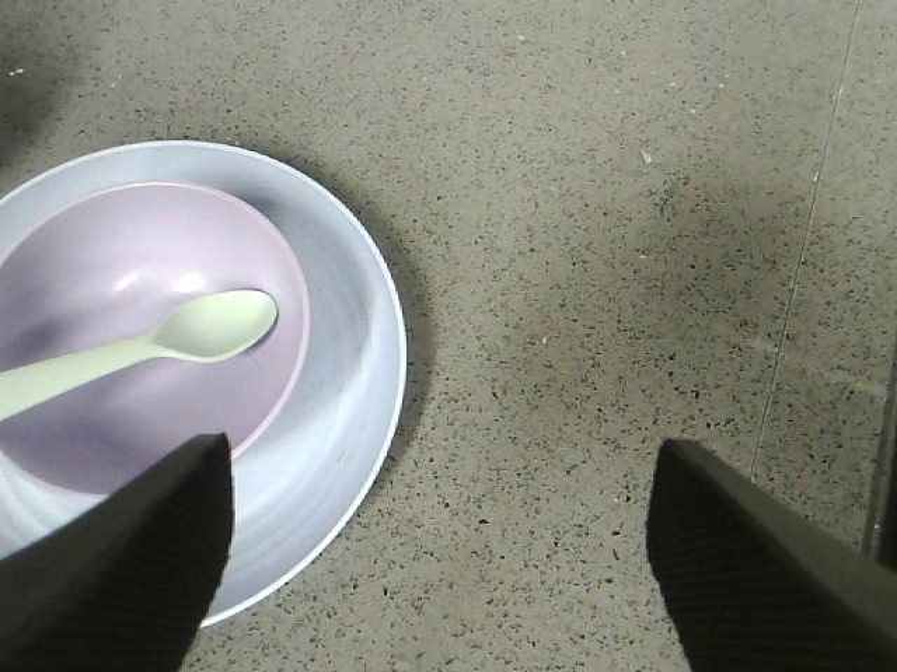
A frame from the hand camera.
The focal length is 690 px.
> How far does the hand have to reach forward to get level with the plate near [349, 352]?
around 20.1 cm
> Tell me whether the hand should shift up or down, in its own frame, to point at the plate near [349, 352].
down
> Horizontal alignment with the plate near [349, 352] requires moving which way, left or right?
left
